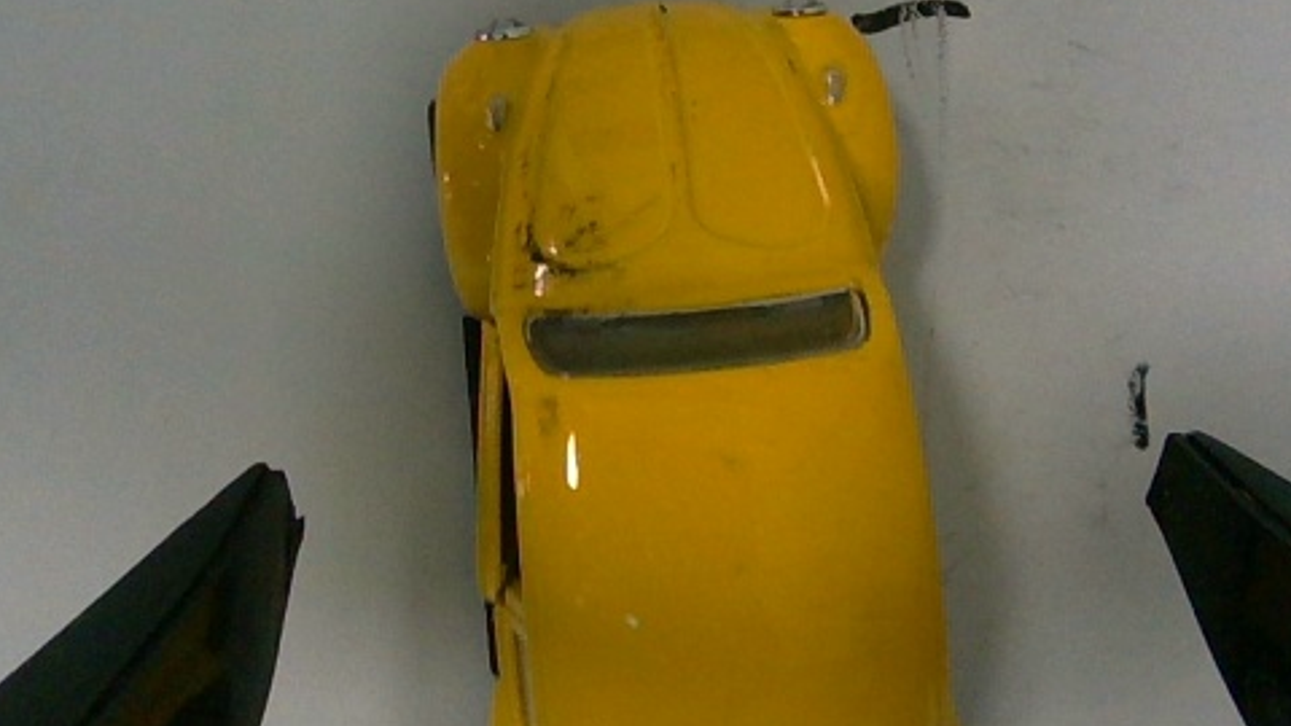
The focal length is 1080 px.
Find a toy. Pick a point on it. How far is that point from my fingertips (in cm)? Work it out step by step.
Where the fingertips would meet: pixel (676, 473), depth ≈ 10.0 cm
Toy: pixel (708, 555), depth ≈ 9.0 cm
Ahead = object depth - fingertip depth = 9.0 - 10.0 = -1.0 cm
Right of the fingertips ≈ 0.2 cm
Down from the fingertips ≈ 0.4 cm
Straight-line distance = √(ahead² + right² + down²) = √((-1.0)² + 0.2² + 0.4²) = 1.1 cm
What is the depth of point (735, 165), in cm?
10.1
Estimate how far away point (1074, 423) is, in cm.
12.8
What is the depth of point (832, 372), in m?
0.10
